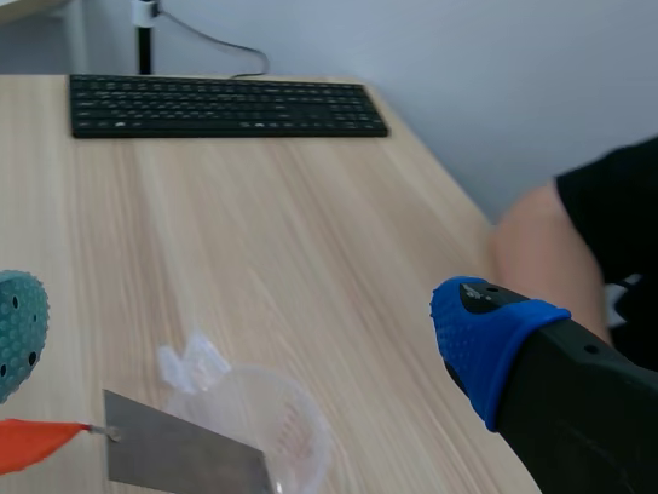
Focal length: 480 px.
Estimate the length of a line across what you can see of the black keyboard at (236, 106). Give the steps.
True size ≈ 40.3 cm
Endpoints: (70, 106), (374, 106)
Size in the image = 374 − 70 = 304 px
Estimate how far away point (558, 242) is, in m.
0.452
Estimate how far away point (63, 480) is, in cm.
30.2
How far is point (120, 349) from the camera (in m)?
0.371
